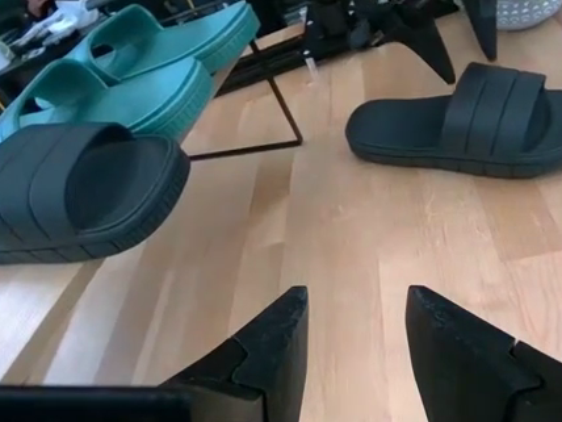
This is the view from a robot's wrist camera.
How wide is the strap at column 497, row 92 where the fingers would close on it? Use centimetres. 6.4
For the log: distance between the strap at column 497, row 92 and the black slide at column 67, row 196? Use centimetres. 33.3
